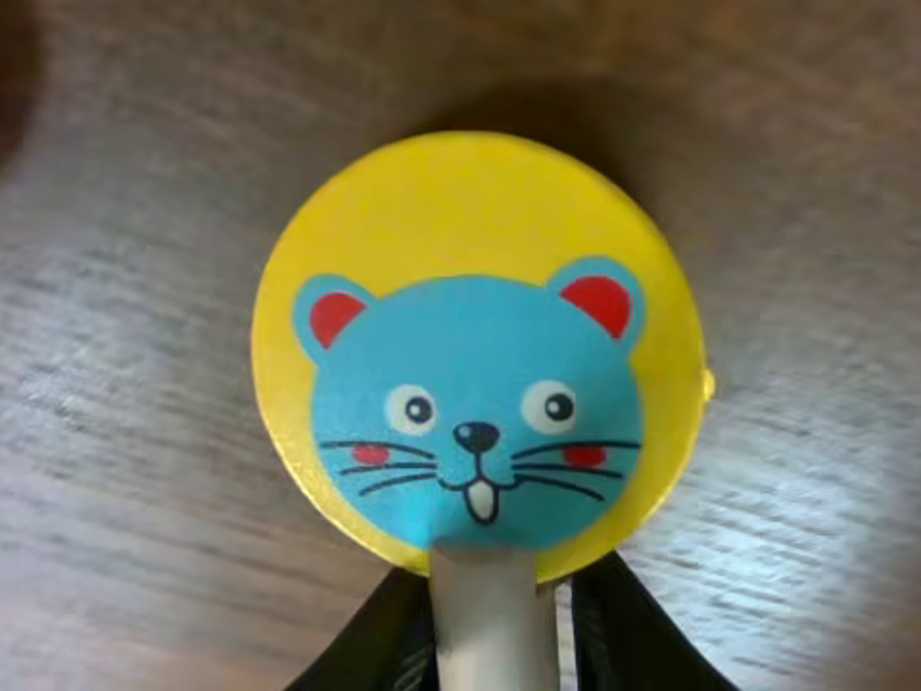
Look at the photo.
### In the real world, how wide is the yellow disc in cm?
4.8

